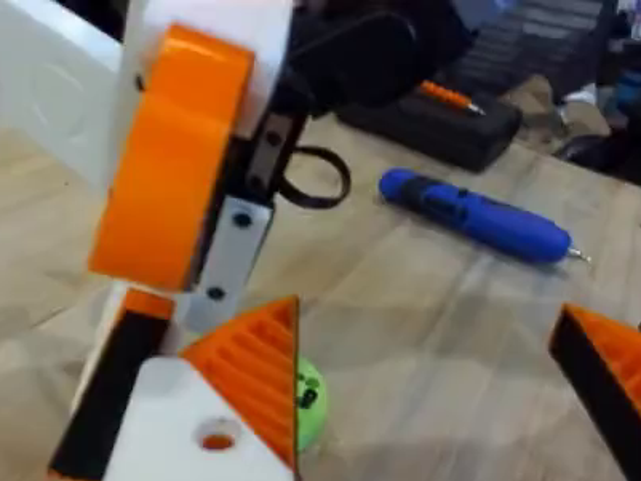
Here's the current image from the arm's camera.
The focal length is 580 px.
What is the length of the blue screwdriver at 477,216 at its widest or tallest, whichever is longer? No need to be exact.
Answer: Approximately 235 millimeters.
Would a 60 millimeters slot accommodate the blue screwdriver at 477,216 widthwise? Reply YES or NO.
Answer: YES
